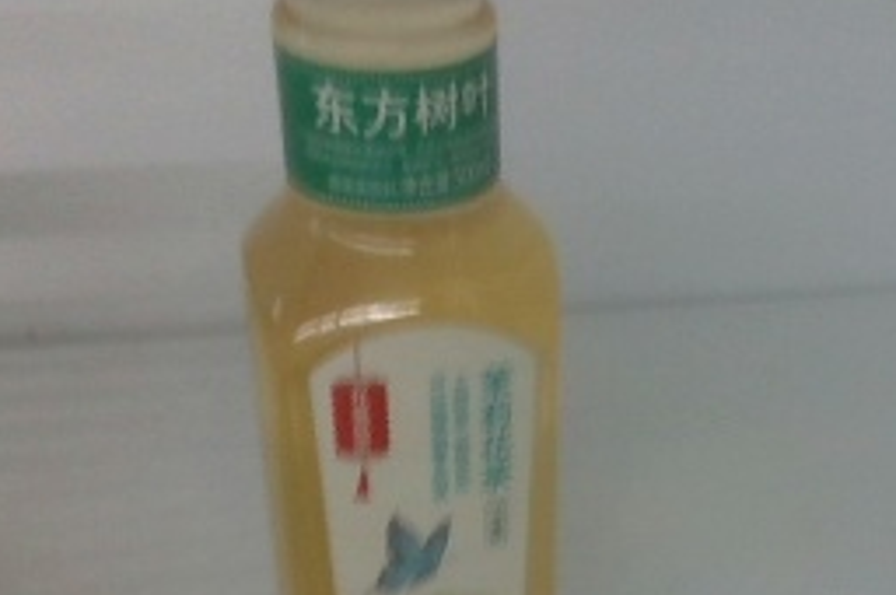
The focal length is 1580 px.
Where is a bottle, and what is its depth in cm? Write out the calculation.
Position in the image: (400, 274)
Endpoints: (253, 334), (558, 334)
Size in pixels = 558 - 253 = 305 px
True size ≈ 5.8 cm
Distance from the camera = focal length · true size / size in pixels = 1580 · 5.8 / 305 = 30.0 cm
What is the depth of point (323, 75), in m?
0.279
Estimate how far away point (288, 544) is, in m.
0.332
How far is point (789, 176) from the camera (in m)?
0.561
